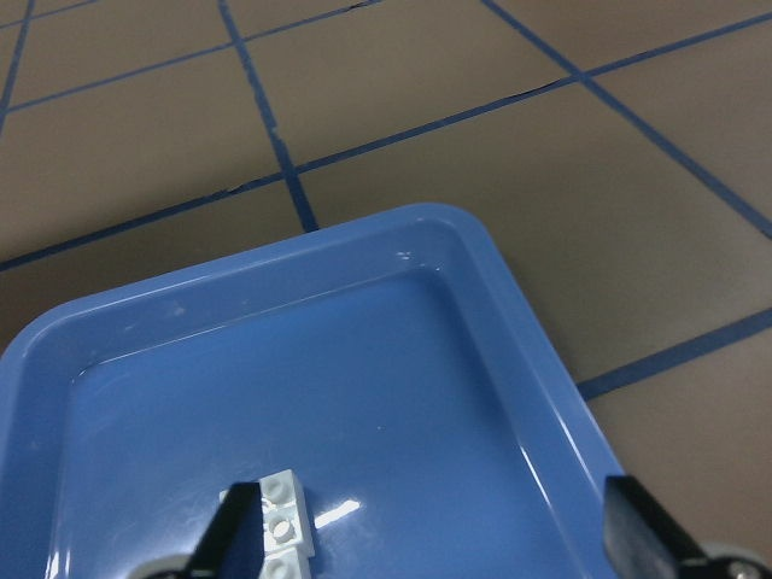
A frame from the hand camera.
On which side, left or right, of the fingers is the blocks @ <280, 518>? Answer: left
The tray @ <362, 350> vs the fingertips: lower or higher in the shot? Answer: higher
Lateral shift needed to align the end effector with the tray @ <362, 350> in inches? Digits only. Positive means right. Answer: -1.0
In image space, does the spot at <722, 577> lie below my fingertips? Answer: yes
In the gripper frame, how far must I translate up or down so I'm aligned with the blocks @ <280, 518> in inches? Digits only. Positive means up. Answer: -1.8
